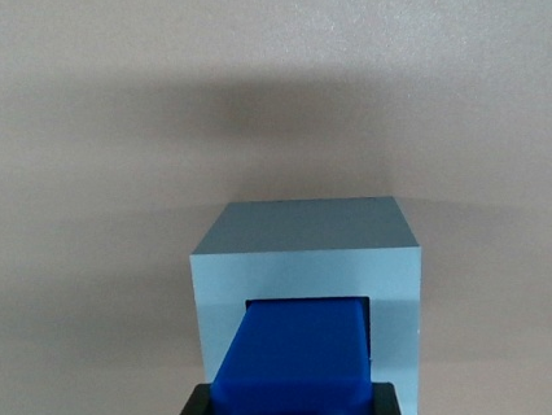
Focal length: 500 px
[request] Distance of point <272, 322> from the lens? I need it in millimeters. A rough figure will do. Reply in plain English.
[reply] Estimated at 183 mm.
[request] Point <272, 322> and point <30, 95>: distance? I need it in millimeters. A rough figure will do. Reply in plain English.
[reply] The distance is about 179 mm.
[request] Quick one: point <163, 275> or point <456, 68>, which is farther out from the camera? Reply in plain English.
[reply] The more distant is point <163, 275>.
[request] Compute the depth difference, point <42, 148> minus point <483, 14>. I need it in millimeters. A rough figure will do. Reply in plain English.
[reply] My estimate is 40 mm.
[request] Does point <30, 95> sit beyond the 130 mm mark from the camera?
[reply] Yes
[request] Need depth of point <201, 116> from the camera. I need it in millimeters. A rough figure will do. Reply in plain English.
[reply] 262 mm, roughly.
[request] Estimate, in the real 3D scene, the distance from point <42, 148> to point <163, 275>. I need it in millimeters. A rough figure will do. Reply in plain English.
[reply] Straight line: 92 mm.
